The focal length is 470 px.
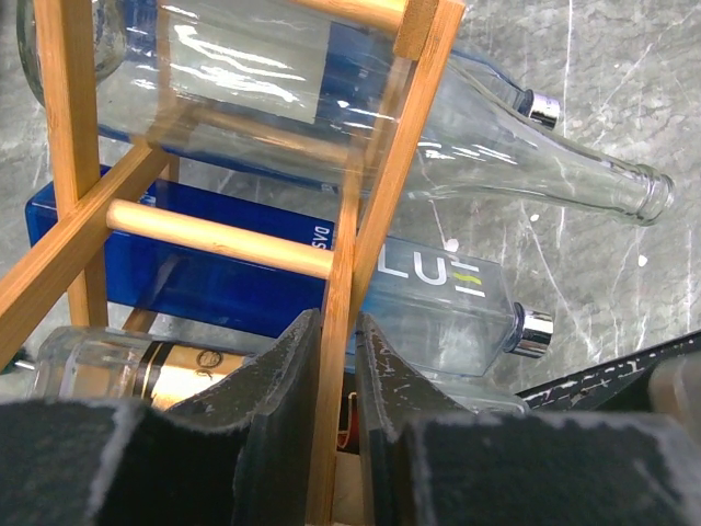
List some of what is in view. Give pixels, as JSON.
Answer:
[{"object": "long-necked clear glass bottle", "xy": [388, 119]}, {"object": "flat blue bottle", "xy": [223, 263]}, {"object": "clear wine bottle", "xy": [92, 362]}]

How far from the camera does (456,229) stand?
1.274 ft

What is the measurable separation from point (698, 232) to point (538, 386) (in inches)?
8.28

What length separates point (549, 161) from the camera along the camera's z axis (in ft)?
0.773

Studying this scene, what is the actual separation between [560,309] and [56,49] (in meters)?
0.377

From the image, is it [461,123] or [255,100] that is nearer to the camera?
[255,100]

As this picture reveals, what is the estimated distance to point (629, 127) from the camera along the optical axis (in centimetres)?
42.4

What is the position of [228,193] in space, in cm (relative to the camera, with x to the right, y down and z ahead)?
(-9.2, -5.3, 36.0)

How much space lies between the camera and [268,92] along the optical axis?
0.206 meters

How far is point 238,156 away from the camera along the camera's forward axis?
0.735 feet

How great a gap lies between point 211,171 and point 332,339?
241 millimetres

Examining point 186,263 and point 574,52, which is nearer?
point 186,263

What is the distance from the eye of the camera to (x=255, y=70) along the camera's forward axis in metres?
0.203

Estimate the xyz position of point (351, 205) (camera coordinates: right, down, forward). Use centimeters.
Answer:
(0.0, -2.5, 21.0)

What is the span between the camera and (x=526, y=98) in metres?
0.325

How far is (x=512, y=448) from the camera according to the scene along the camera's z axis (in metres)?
0.032

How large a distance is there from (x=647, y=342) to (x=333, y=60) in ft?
1.199

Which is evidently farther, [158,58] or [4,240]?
[4,240]
